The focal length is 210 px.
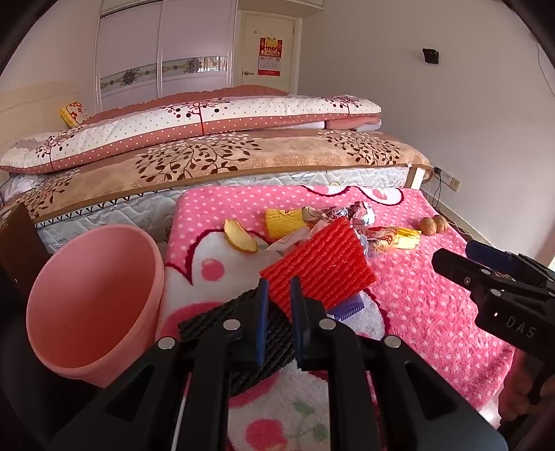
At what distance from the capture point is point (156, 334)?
157 millimetres

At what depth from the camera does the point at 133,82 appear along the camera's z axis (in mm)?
1638

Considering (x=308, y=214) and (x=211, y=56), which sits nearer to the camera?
(x=308, y=214)

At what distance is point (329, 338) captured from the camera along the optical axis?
0.069 metres

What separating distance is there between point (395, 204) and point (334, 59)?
8.977 feet

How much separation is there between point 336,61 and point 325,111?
2.147m

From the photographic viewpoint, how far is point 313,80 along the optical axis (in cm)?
258.2

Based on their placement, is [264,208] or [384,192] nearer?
[264,208]

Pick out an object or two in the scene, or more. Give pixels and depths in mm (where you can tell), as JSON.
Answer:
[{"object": "pink dotted blanket", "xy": [433, 312], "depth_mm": 197}, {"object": "yellow foam net", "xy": [283, 222]}, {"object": "pink bin", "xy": [93, 301]}, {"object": "fruit peel", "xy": [239, 236], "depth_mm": 278}]

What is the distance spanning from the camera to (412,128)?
57.73 inches

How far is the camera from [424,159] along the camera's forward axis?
31.23 inches

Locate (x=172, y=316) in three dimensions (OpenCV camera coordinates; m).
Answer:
(-0.102, 0.084, 0.175)

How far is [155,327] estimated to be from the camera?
0.533 ft

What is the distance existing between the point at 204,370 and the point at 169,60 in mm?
2873

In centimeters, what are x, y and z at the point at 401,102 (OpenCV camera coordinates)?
(113.4, -116.3, 146.8)

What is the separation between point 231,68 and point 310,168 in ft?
7.864

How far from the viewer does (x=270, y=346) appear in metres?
0.158

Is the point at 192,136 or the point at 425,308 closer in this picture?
the point at 425,308
